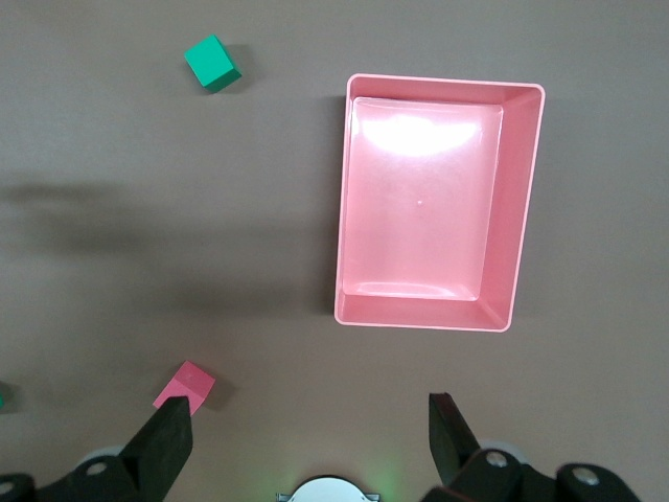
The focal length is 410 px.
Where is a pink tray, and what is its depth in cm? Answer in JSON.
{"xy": [440, 152], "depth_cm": 59.7}
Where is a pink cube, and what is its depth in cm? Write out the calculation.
Pixel: (191, 382)
Edges: (170, 381), (201, 405)
Size in pixels = sqrt((201 - 170)^2 + (405 - 381)^2) = 39 px
True size: about 5.8 cm
Distance = focal length * true size / size in pixels = 410 * 5.8 / 39 = 61.0 cm
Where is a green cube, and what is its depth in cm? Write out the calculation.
Pixel: (214, 68)
Edges: (195, 75), (228, 54)
Size in pixels = sqrt((228 - 195)^2 + (75 - 54)^2) = 39 px
True size: about 5.1 cm
Distance = focal length * true size / size in pixels = 410 * 5.1 / 39 = 53.6 cm
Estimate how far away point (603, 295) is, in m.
0.643
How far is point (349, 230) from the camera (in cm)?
62.4
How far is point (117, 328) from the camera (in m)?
0.659
